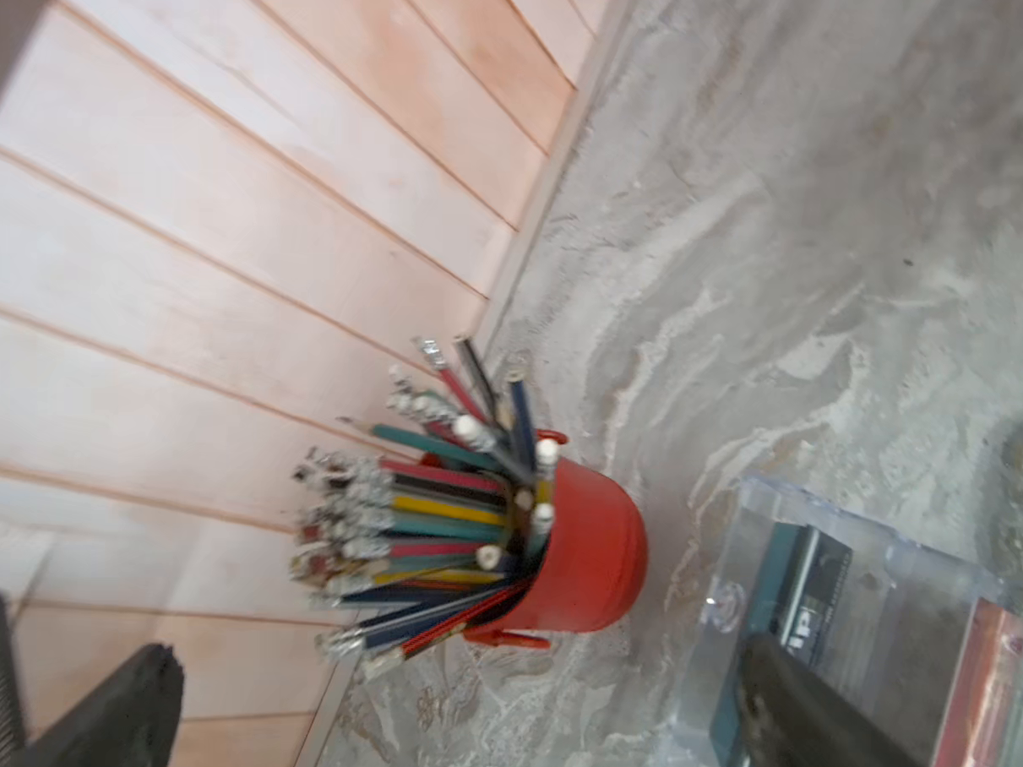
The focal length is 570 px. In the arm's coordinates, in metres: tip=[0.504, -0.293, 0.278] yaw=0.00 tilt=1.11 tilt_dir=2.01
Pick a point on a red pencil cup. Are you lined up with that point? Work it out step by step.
Red pencil cup: at (589, 549)
Spot straight below the gripper: (796, 661)
Gap right in the image ~ -0.065 m
Gap up in the image ~ 0.046 m
Image right, in the arm's axes = (cos(yaw), sin(yaw)) = (cos(0.00), sin(0.00)) = (1.000, 0.000)
Image up, in the arm's axes = (-sin(yaw), cos(yaw)) = (0.000, 1.000)
Move = gap right * image right + gap up * image up = -0.065 * (1.000, 0.000) + 0.046 * (0.000, 1.000) = (-0.065, 0.046) m
Goal = tip + move = (0.504, -0.293) + (-0.065, 0.046) = (0.439, -0.247) m
Length of the move = sqrt((-0.065)**2 + 0.046**2) = 0.080 m
Lined up (within 0.02 m)? 0.080 >= 0.02, so no
